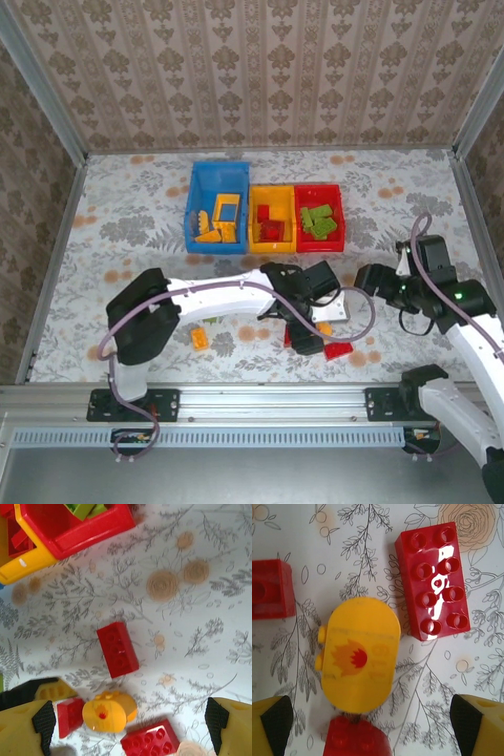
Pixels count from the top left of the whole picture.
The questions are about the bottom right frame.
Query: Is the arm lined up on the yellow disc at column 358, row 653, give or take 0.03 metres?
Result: yes
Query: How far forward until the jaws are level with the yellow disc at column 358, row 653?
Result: approximately 2.2 centimetres
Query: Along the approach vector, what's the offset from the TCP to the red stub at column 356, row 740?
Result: approximately 1.3 centimetres
